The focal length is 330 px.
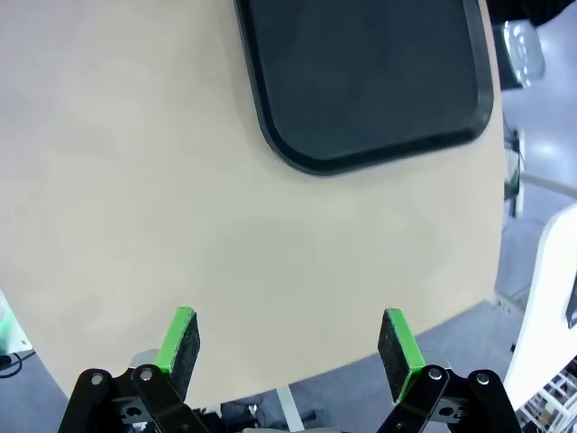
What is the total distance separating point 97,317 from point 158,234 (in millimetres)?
114

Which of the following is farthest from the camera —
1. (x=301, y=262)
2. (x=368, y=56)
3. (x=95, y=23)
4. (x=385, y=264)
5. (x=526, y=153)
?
(x=526, y=153)

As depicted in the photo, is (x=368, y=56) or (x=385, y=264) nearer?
(x=368, y=56)

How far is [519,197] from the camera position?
62.60 inches

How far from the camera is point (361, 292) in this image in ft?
1.14

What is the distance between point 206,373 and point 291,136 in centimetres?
26.5

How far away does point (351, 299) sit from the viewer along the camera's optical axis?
347 millimetres

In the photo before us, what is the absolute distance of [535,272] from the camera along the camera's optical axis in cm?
48.4

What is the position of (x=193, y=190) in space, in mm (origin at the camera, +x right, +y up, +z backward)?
(-80, 29, -264)

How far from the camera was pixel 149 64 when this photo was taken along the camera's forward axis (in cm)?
21.9

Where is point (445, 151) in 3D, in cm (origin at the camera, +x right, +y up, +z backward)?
(17.0, 8.1, -32.0)

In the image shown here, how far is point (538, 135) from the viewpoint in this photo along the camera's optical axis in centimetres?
147.5

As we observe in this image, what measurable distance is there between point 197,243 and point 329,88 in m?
0.18

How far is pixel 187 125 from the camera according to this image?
0.802 ft

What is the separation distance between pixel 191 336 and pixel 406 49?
300mm

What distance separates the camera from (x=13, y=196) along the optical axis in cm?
21.6

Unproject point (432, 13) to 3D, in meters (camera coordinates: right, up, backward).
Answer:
(0.147, 0.216, -0.260)

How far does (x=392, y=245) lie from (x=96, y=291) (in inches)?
12.00

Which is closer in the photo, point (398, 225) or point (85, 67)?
point (85, 67)

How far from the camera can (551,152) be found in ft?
5.08

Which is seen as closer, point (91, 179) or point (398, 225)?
point (91, 179)

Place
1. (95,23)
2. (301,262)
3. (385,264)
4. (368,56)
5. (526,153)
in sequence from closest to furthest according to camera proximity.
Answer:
1. (95,23)
2. (368,56)
3. (301,262)
4. (385,264)
5. (526,153)

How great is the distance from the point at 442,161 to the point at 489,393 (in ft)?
0.96
